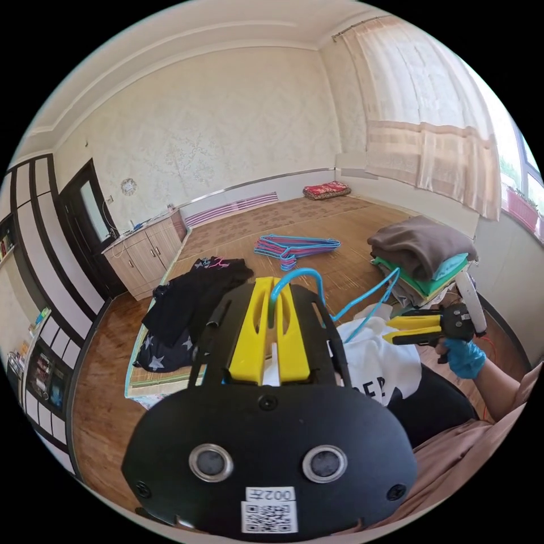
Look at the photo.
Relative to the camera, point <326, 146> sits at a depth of 1.96 m.
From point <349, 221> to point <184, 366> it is 1.48 m.
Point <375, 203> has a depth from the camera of 1.57 m.
